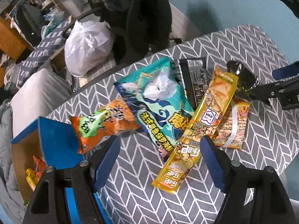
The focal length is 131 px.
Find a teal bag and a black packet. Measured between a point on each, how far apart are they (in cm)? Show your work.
Teal bag: at (158, 103), depth ≈ 20.3 cm
Black packet: at (194, 80), depth ≈ 22.2 cm
Difference across the image ≈ 7.6 cm
Depth difference = 22.2 − 20.3 = 1.9 cm
Total distance = √(difference across the image² + depth difference²) = √(7.6² + 1.9²) = 7.8 cm
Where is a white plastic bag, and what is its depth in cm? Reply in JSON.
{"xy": [88, 45], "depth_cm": 44.8}
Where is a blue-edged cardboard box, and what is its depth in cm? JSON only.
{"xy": [51, 141], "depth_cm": 16.2}
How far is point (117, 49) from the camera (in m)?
0.582
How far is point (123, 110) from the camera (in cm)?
20.6
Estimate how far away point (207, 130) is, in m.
0.172
